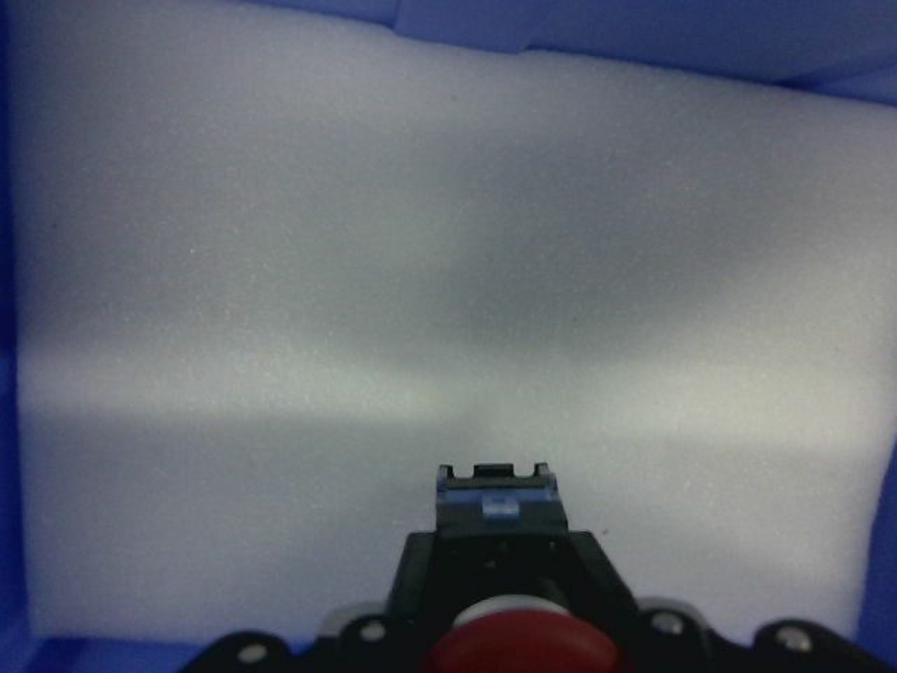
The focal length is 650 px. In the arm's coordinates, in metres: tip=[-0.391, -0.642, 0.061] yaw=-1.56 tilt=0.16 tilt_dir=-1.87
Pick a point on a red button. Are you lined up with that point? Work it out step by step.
Red button: pixel (522, 641)
Going straight down, the gripper lands at: (474, 513)
Gap right in the picture ≈ -0.008 m, after correcting for the viewing angle (in raw pixels, the point is right of the landing spot)
Gap up in the picture ≈ 0.017 m, after correcting for the viewing angle (in raw pixels, the point is below the landing spot)
Picture right, in the arm's axes = (cos(yaw), sin(yaw)) = (cos(-1.56), sin(-1.56)) = (0.011, -1.000)
Picture up, in the arm's axes = (-sin(yaw), cos(yaw)) = (1.000, 0.011)
Move = gap right × picture right + gap up × picture up = -0.008 × (0.011, -1.000) + 0.017 × (1.000, 0.011) = (0.017, 0.008) m
Target = tip + move = (-0.391, -0.642) + (0.017, 0.008) = (-0.374, -0.634) m
Length of the move = √(0.017² + 0.008²) = 0.019 m
Lined up (within 0.02 m)? 0.019 < 0.02, so yes
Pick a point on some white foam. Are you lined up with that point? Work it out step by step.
White foam: pixel (338, 258)
Going straight down, the gripper lands at: (474, 513)
Gap right in the picture ≈ -0.036 m
Gap up in the picture ≈ 0.076 m
Picture right, in the arm's axes = (cos(yaw), sin(yaw)) = (cos(-1.56), sin(-1.56)) = (0.011, -1.000)
Picture up, in the arm's axes = (-sin(yaw), cos(yaw)) = (1.000, 0.011)
Move = gap right × picture right + gap up × picture up = -0.036 × (0.011, -1.000) + 0.076 × (1.000, 0.011) = (0.076, 0.037) m
Target = tip + move = (-0.391, -0.642) + (0.076, 0.037) = (-0.315, -0.605) m
Length of the move = √(0.076² + 0.037²) = 0.085 m
Lined up (within 0.02 m)? 0.085 ≥ 0.02, so no
